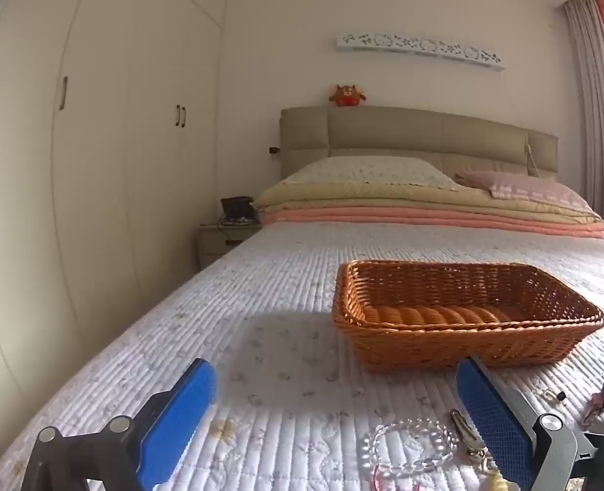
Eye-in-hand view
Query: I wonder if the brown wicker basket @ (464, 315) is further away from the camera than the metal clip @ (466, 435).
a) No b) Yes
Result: b
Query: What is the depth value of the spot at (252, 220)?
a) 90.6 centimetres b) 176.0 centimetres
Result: b
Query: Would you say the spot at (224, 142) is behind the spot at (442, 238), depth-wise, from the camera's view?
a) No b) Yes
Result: b
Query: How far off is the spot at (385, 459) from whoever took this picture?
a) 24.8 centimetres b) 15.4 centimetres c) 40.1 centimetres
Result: b
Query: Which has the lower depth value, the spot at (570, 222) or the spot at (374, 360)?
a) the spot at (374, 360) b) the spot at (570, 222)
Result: a
